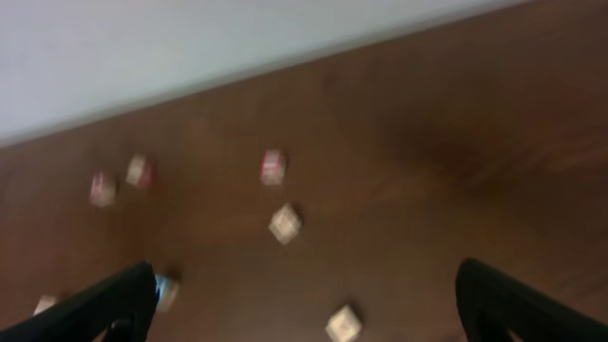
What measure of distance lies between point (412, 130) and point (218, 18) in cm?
41.5

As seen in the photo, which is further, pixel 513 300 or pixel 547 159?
pixel 547 159

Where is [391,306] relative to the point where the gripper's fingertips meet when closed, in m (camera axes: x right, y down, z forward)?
(0.119, 0.144, 0.307)

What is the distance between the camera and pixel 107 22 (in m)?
0.57

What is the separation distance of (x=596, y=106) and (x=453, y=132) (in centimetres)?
20.1

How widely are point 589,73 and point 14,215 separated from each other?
43.06 inches

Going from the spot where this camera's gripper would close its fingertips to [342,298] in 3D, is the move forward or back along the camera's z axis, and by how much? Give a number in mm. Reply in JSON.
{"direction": "forward", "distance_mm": 325}

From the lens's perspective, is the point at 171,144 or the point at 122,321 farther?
the point at 171,144

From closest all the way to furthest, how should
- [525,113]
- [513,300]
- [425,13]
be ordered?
1. [513,300]
2. [525,113]
3. [425,13]

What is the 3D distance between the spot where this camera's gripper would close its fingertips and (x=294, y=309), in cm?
37.1

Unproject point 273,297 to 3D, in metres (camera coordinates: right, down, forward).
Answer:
(-0.040, 0.184, 0.443)

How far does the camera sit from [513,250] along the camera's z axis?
0.40 meters

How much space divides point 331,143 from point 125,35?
452 millimetres

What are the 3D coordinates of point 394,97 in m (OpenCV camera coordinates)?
(0.166, -0.128, 0.546)

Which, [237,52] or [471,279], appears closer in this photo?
[471,279]

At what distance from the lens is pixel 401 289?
1.338 ft

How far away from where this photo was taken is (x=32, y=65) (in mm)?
627

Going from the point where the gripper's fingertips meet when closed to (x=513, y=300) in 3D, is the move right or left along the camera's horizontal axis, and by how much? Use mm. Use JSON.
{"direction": "right", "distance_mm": 49}

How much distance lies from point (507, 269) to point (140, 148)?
671 mm

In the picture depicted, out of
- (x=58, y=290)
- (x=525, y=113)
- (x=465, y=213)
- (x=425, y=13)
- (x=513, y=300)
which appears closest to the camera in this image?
(x=513, y=300)

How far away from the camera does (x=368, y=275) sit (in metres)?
0.43

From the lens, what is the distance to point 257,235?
49.1 centimetres

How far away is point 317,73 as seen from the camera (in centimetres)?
61.5

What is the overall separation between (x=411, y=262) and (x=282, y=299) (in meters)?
0.19

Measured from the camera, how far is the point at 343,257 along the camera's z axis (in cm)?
44.4

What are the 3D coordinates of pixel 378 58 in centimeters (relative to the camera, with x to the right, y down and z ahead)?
(15.0, -21.5, 59.5)

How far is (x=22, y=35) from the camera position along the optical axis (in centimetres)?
57.2
